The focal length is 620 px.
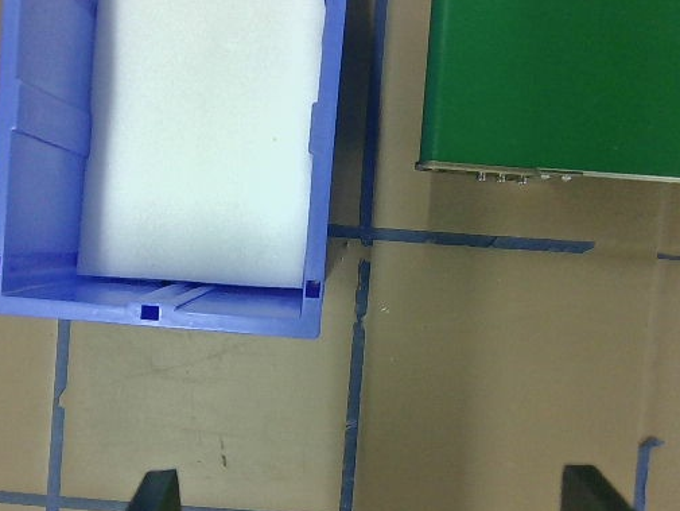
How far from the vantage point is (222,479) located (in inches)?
20.04

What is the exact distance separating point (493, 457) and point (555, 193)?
220 millimetres

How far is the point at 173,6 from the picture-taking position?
1.540 feet

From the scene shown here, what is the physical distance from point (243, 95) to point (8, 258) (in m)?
0.204

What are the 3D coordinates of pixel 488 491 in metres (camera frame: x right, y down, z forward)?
(0.121, 0.193, 0.514)

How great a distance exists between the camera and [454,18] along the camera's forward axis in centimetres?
43.5

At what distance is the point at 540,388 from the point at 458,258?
4.95 inches

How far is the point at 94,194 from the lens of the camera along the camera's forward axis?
46.6 centimetres

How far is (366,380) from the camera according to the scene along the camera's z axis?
0.509 meters

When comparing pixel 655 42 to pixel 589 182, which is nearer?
pixel 655 42

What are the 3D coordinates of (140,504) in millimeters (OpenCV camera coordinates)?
(-40, 49, 122)

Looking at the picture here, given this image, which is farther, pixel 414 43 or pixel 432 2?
pixel 414 43

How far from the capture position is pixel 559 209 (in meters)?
0.509

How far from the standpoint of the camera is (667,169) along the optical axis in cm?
43.9

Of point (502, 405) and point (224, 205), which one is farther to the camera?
point (502, 405)

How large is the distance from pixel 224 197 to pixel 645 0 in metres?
0.328

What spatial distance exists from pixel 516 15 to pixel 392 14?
108 millimetres

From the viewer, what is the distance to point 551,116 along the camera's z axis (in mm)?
437

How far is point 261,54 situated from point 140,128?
0.354ft

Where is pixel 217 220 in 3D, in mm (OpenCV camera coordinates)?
(-93, -27, 471)

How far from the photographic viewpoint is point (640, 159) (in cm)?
43.9
